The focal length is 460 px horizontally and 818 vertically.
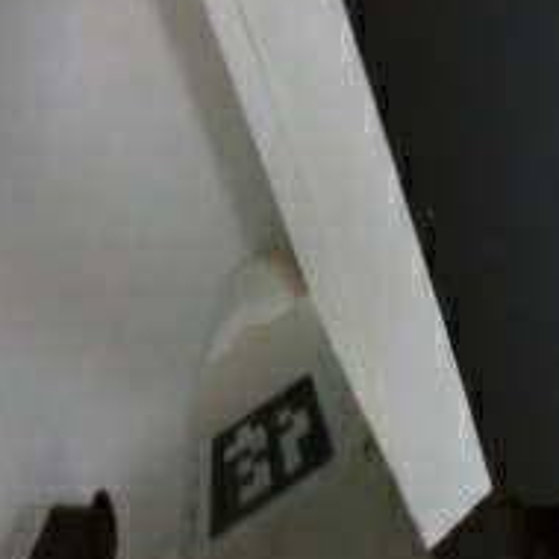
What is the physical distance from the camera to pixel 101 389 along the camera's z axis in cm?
15.3

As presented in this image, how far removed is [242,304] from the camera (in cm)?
12.2

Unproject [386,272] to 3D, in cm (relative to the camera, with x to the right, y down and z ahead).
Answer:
(2.7, -0.1, 11.9)

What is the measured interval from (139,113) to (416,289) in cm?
8.5

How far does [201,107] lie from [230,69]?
0.100ft

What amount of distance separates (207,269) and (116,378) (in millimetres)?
37

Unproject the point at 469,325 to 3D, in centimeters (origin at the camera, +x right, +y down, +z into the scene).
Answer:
(6.2, 0.8, 15.2)

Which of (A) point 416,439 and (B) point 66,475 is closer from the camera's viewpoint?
(A) point 416,439

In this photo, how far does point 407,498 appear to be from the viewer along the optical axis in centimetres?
13.0

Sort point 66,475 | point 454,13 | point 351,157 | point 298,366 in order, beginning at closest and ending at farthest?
1. point 298,366
2. point 351,157
3. point 454,13
4. point 66,475

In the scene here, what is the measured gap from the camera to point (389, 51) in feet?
0.454

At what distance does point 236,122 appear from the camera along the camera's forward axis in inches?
5.51

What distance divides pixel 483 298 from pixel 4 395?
0.158 meters

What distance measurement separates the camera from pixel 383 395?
0.407ft

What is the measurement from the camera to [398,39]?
138mm

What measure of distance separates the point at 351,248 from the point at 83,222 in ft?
0.275

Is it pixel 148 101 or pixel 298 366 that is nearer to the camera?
pixel 298 366

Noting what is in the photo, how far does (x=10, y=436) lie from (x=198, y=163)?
0.275ft

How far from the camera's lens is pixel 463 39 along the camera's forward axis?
0.138m

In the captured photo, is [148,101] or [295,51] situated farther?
[148,101]

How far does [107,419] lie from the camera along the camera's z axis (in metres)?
0.155

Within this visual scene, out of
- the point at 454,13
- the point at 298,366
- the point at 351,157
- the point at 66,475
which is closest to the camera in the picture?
the point at 298,366

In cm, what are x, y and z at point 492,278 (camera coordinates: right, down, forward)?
(6.8, 0.0, 14.9)
